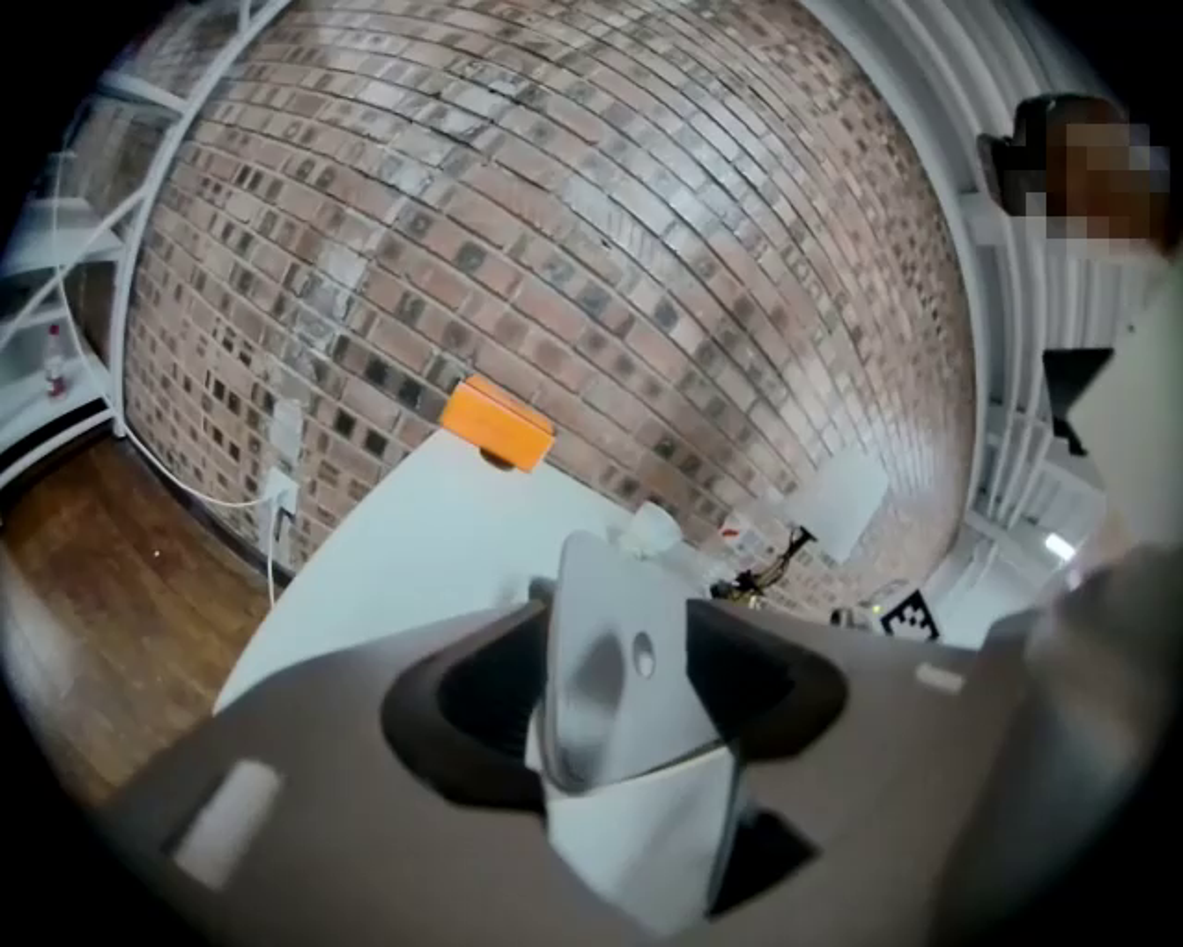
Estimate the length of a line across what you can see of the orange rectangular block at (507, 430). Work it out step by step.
Physical span ~ 14.8 cm
Endpoints: (450, 394), (545, 454)
Apparent span = sqrt((545 - 450)**2 + (454 - 394)**2) = 112 px
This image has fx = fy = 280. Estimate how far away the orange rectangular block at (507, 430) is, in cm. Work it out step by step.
Depth = focal length * physical span / apparent span = 280 * 14.8 / 112 = 37.0 cm
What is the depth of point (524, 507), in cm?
32.4
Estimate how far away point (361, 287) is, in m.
0.301
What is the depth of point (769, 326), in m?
0.434
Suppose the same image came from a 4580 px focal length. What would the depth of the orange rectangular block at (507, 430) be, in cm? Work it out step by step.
Depth = focal length * physical span / apparent span = 4580 * 14.8 / 112 = 605.2 cm
